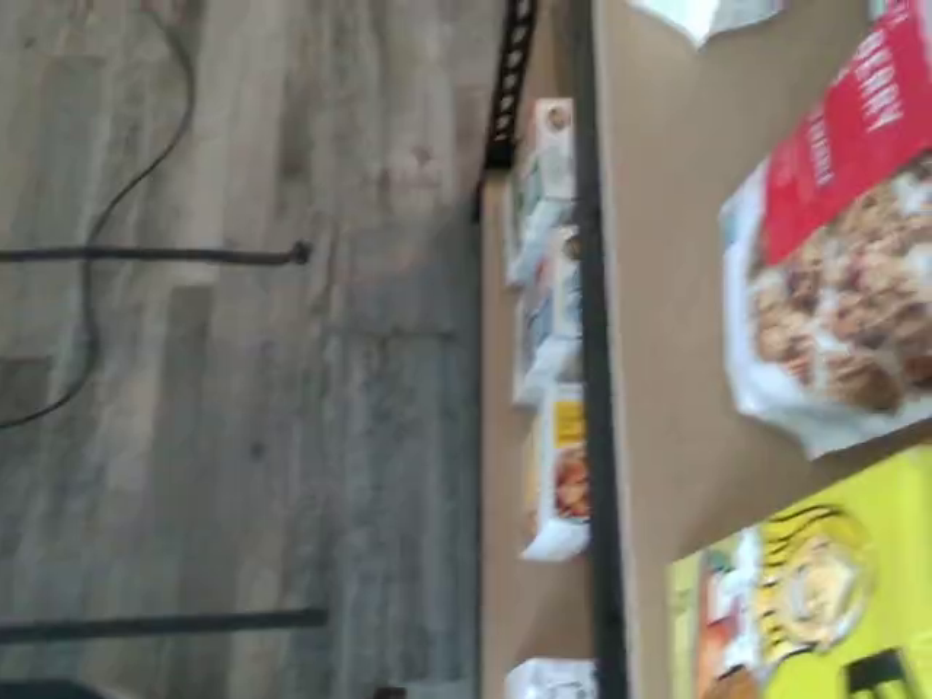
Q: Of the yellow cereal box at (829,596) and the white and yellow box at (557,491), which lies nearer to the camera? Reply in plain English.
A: It looks like the yellow cereal box is nearer.
